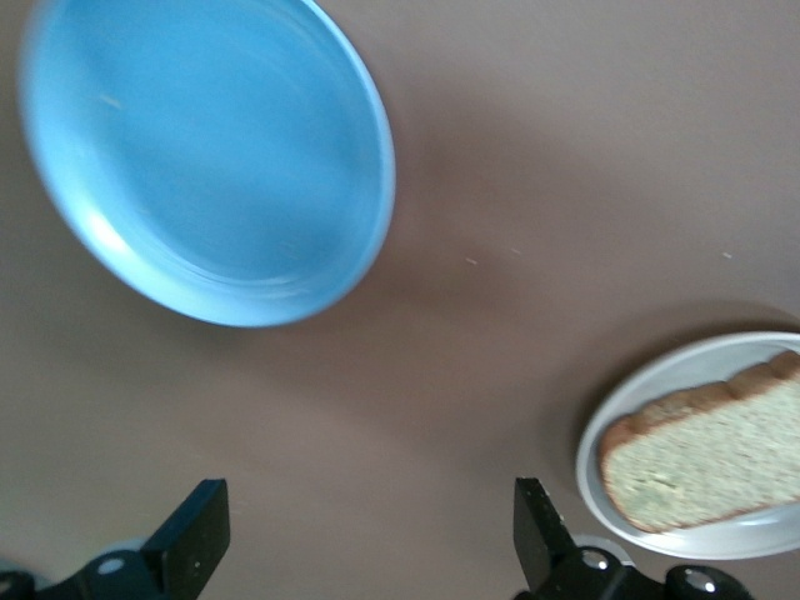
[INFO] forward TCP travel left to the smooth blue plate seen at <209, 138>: 12.1 cm.
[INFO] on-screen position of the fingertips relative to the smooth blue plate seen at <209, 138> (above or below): Below.
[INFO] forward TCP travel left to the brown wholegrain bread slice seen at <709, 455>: 14.0 cm.
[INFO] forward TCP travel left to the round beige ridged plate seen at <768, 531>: 17.6 cm.
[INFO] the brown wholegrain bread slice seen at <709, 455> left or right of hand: Right.
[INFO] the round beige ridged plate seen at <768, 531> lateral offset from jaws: Right by 27.5 cm.
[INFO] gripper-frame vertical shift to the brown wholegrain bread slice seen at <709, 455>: Down by 4.6 cm.
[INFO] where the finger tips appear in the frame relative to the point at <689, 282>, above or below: Below.
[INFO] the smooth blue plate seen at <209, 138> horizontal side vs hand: Left.
